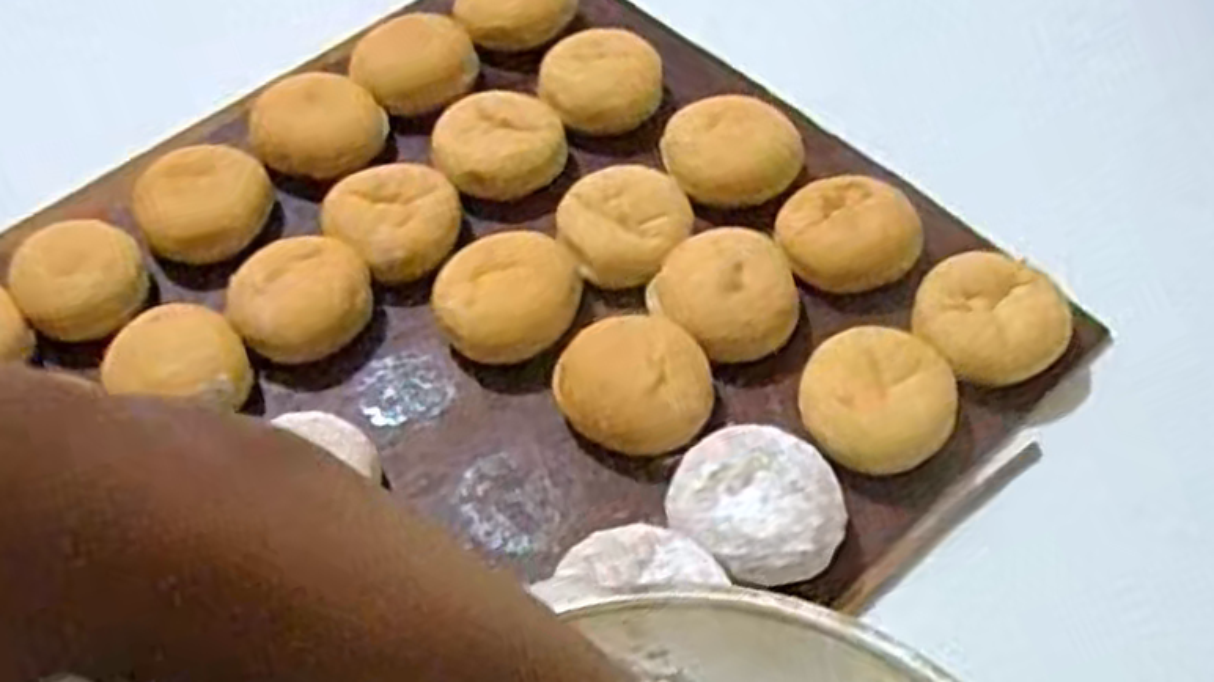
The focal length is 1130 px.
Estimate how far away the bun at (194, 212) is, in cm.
76.1
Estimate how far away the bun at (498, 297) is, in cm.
69.5
